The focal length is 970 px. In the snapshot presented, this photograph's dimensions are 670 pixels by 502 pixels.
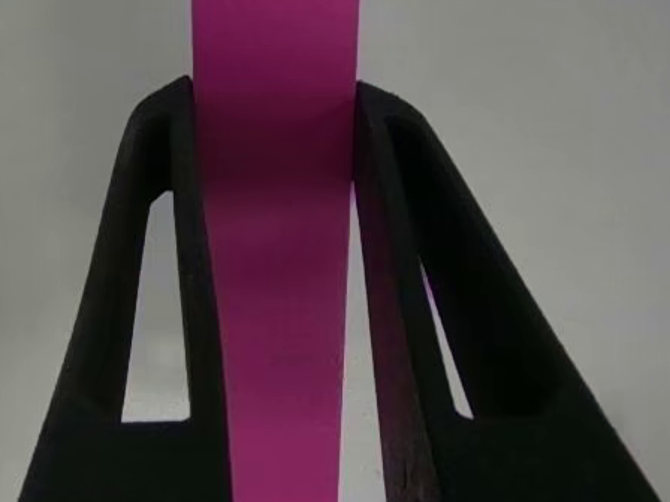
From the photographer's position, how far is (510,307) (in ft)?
0.308

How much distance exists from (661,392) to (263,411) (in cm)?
13.2

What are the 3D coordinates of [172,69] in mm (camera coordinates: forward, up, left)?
(186, 36, 32)

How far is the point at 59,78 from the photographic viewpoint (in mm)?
179

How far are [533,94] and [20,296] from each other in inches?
4.57

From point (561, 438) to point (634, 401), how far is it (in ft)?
0.534

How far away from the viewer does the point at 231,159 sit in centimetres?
12.0

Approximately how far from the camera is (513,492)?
0.077m

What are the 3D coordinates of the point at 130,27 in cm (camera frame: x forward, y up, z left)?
(18.2, 4.4, 4.0)

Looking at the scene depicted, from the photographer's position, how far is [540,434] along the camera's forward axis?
8.2 cm

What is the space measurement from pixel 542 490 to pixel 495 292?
2.3cm

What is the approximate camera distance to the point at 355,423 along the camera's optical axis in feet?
0.694

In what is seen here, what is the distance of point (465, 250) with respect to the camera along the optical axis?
0.337 ft

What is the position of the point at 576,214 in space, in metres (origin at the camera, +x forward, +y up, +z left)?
(0.222, 0.009, -0.052)

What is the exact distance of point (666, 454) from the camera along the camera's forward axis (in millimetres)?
241

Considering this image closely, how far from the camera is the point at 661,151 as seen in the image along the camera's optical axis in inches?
8.92

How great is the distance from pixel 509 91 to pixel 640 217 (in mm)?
44

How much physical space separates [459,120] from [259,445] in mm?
97
